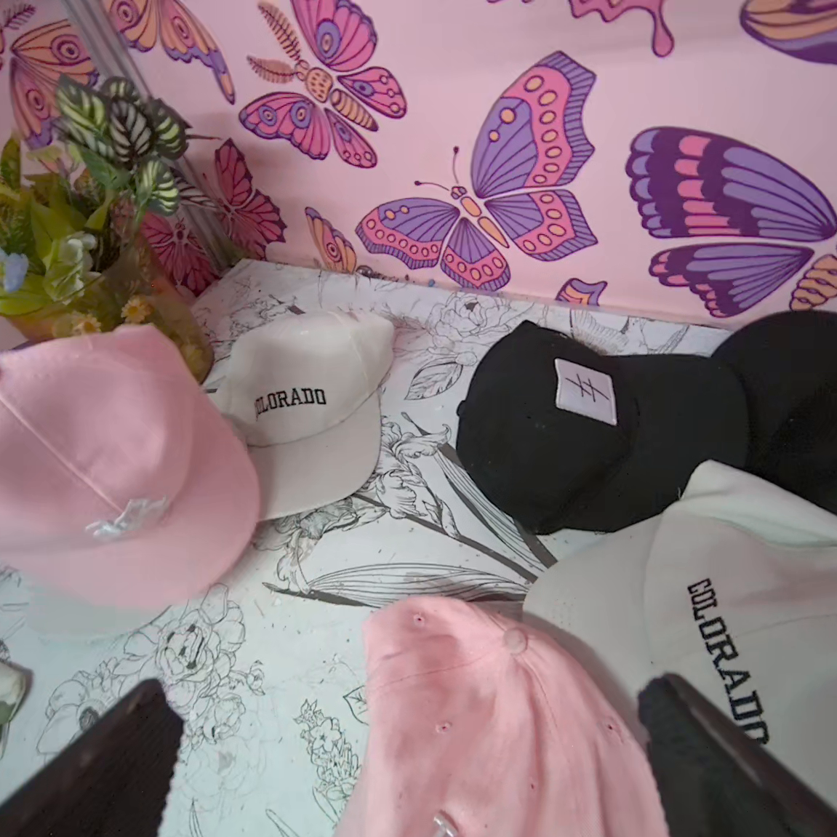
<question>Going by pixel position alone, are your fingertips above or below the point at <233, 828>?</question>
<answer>above</answer>
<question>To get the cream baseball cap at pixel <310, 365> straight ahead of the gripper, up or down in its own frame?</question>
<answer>down</answer>
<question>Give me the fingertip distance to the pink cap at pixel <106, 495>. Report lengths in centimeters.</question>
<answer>22.4</answer>
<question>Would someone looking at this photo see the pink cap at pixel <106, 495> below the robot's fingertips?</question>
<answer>no</answer>
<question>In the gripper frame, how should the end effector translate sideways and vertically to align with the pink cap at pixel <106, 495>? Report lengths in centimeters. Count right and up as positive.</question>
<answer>(-15.7, -5.5)</answer>
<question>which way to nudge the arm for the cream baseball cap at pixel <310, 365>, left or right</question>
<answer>left</answer>
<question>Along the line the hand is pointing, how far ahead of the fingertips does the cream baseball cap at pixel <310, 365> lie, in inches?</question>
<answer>14.5</answer>
